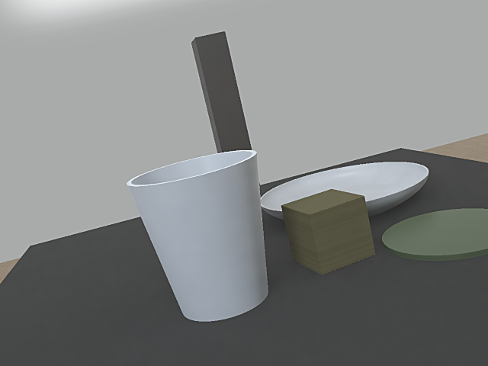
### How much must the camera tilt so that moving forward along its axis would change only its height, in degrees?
79°

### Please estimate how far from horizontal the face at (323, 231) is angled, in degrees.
90°

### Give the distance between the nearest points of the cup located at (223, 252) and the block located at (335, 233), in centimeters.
3 cm

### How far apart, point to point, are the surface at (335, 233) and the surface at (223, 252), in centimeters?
9 cm

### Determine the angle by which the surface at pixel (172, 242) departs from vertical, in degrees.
8°

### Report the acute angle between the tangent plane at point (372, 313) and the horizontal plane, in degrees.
0°

